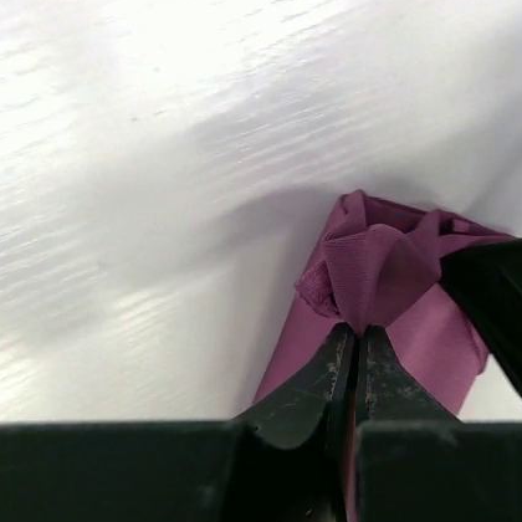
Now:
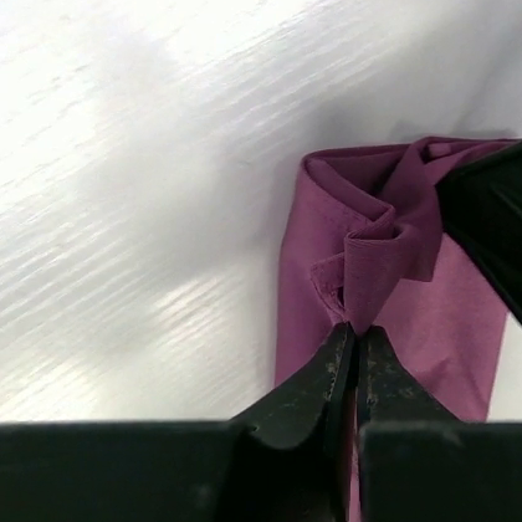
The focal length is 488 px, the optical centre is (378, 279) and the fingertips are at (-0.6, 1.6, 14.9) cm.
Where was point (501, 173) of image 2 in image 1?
[511, 260]
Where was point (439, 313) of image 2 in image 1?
[421, 360]
